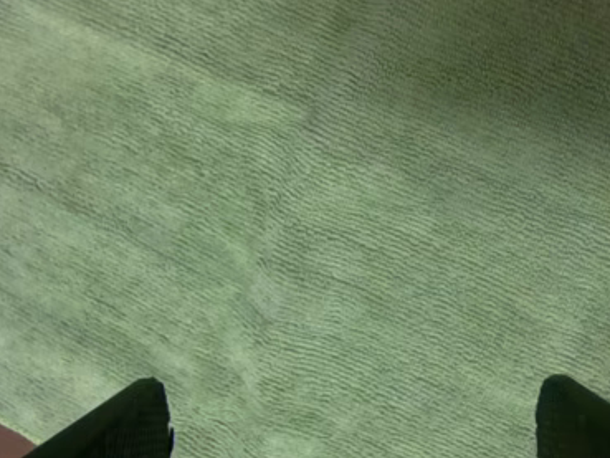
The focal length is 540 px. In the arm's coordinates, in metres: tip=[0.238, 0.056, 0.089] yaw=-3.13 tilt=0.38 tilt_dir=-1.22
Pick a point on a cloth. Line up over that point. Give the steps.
Cloth: at (323, 172)
Where the gripper would land: (382, 297)
Error right in the picture ≈ -0.021 m
Error up in the picture ≈ 0.045 m
Picture right, in the arm's axes = (cos(yaw), sin(yaw)) = (cos(-3.13), sin(-3.13)) = (-1.000, -0.012)
Picture up, in the arm's axes = (-sin(yaw), cos(yaw)) = (0.012, -1.000)
Move = error right × picture right + error up × picture up = -0.021 × (-1.000, -0.012) + 0.045 × (0.012, -1.000) = (0.022, -0.045) m
New position = tip + move = (0.238, 0.056) + (0.022, -0.045) = (0.260, 0.011) m
Distance to move = √(0.022² + (-0.045)²) = 0.050 m
Already lined up (within 0.02 m)? 0.050 ≥ 0.02, so no
